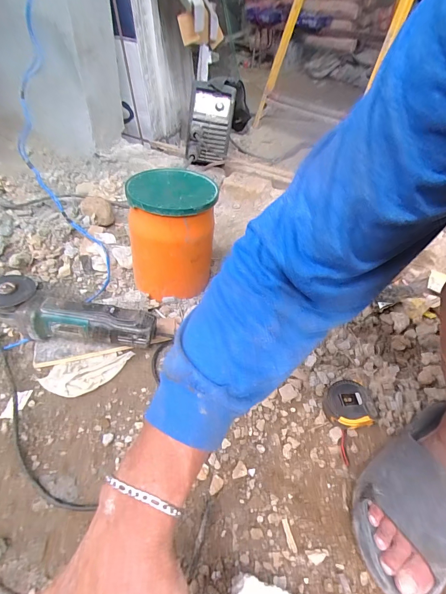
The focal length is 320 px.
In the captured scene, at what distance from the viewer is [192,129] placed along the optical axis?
979 millimetres

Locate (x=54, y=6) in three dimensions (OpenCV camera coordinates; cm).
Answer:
(-49.0, -84.2, 93.0)

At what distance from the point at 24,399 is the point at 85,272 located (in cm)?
31.8

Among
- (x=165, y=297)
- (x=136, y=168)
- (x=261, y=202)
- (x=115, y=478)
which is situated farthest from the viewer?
(x=136, y=168)

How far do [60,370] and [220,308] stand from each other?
0.405m

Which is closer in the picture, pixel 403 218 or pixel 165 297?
pixel 403 218

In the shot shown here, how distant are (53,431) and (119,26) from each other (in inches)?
51.28

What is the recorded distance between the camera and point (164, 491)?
0.219 metres

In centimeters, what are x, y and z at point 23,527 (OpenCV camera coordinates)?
(-23.6, 27.3, 38.0)

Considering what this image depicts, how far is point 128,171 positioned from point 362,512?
1.106 meters

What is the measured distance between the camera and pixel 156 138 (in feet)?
4.480

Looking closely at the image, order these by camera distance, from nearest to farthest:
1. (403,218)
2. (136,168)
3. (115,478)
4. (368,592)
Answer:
(403,218)
(115,478)
(368,592)
(136,168)

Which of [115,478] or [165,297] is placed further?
[165,297]

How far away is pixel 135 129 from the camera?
1.308 meters

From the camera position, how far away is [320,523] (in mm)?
407

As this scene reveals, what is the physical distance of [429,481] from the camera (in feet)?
1.253

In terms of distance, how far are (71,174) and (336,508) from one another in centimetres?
116.1

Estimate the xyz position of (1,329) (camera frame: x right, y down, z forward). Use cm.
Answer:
(-41.6, 6.0, 60.0)

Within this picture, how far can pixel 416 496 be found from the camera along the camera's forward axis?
14.91 inches

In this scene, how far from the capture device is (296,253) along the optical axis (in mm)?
230

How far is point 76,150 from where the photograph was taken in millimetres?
1186

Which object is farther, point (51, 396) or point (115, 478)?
point (51, 396)

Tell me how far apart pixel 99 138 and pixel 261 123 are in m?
0.972
